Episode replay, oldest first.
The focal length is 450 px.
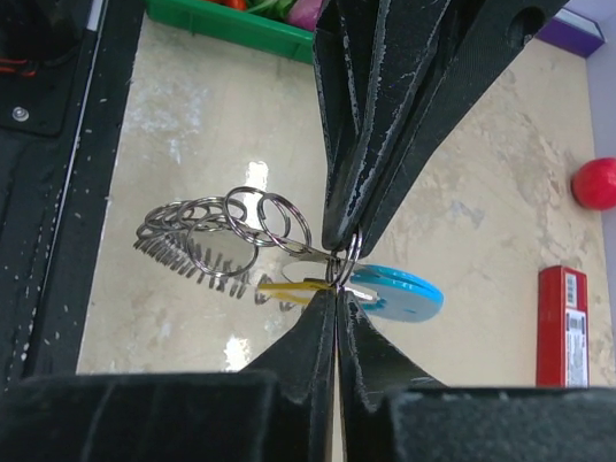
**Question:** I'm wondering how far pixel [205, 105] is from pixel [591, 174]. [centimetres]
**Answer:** 55.6 centimetres

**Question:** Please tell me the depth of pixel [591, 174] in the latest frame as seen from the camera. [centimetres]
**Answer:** 64.7 centimetres

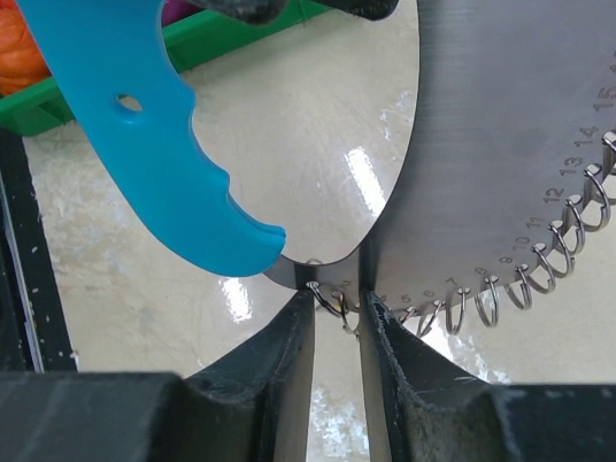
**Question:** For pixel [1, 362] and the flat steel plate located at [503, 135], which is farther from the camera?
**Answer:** Pixel [1, 362]

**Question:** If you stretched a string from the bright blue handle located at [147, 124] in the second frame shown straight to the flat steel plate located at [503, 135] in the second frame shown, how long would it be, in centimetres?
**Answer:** 8.2 centimetres

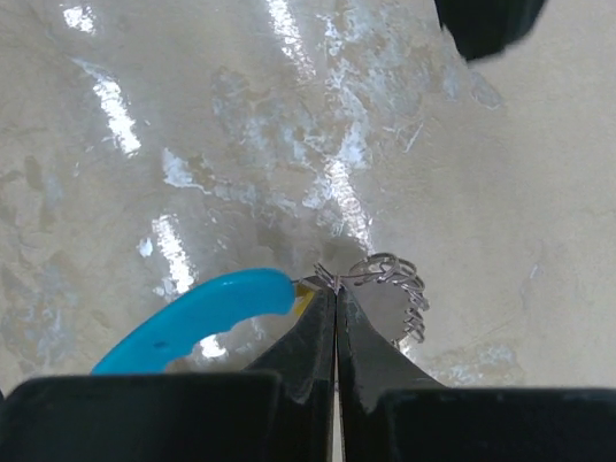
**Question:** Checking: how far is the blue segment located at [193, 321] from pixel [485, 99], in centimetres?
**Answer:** 21.3 centimetres

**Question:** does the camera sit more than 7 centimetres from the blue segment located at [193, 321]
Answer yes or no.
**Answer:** Yes

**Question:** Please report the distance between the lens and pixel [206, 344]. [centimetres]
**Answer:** 27.1 centimetres

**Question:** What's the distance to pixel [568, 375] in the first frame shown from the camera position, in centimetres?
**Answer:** 54.5 centimetres

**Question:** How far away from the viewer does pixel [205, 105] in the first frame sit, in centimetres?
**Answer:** 52.9 centimetres

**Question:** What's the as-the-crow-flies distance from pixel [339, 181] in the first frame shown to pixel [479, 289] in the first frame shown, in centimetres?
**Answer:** 50.3 centimetres

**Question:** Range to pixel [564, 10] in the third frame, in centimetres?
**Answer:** 26.9 centimetres

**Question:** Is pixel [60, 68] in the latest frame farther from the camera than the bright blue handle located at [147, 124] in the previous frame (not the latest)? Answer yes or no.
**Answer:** Yes

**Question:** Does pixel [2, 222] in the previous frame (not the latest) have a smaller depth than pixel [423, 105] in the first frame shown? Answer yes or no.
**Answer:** No

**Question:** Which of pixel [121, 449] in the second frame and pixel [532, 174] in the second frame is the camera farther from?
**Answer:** Pixel [532, 174] in the second frame

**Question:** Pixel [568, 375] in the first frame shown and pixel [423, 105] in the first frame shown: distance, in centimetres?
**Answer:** 56.5 centimetres

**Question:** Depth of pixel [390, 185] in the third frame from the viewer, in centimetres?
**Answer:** 27.1 centimetres

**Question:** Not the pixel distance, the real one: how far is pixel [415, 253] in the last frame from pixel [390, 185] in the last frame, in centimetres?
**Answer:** 4.4 centimetres

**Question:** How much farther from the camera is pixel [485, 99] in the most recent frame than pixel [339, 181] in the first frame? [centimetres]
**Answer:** 12.9 centimetres

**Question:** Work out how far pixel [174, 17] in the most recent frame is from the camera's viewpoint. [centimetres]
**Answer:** 26.1 centimetres

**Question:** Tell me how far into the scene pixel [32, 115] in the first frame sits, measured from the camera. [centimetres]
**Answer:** 46.3 centimetres

